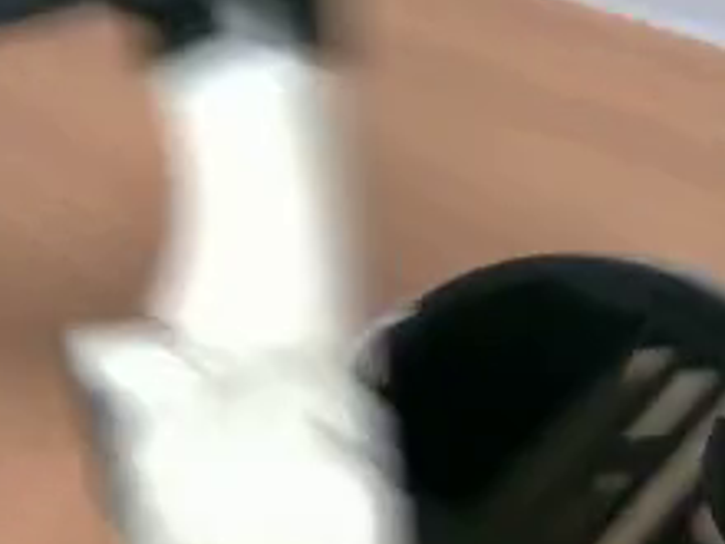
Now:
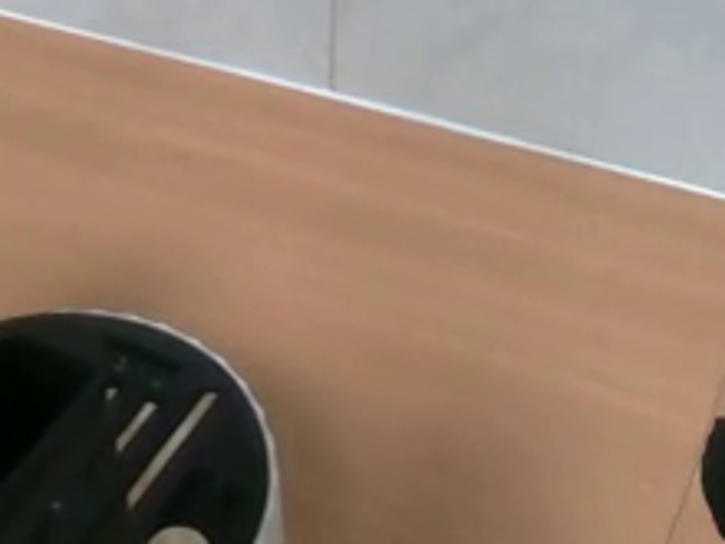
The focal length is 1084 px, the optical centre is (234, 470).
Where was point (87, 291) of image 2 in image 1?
[500, 240]
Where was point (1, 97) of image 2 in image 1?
[410, 32]
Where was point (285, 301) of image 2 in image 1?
[717, 273]
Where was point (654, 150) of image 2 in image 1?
out of view
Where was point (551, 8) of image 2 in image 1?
out of view
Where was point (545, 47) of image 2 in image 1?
out of view
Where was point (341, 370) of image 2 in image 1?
out of view
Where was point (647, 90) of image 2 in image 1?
out of view
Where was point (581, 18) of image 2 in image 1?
out of view
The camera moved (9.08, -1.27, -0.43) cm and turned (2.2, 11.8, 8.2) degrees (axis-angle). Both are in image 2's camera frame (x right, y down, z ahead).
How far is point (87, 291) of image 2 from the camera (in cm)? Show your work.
In image 1: (500, 240)
Lens distortion: small
Corrected for the turn = (500, 240) rotated by (-2.2, -11.8, -8.2) degrees = (240, 270)
Shift in x = 240 − 87 = 153 px
Pixels from centre = 240 − 234 = 6 px
Depth = (focal length × move right − pixels from centre × move ahead) ÷ shift = (1084 × 9.08 − 6 × (-0.43)) ÷ 153 = (9842.72 − (-2.58)) ÷ 153 = 9845.3 ÷ 153 = 64.3 cm
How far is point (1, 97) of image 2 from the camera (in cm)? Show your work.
In image 1: (410, 32)
Lens distortion: small
Corrected for the turn = (410, 32) rotated by (-2.2, -11.8, -8.2) degrees = (125, 78)
Shift in x = 125 − 1 = 124 px
Pixels from centre = 125 − 234 = -109 px
Depth = (focal length × move right − pixels from centre × move ahead) ÷ shift = (1084 × 9.08 − (-109) × (-0.43)) ÷ 124 = (9842.72 − 46.87) ÷ 124 = 9795.85 ÷ 124 = 79.0 cm
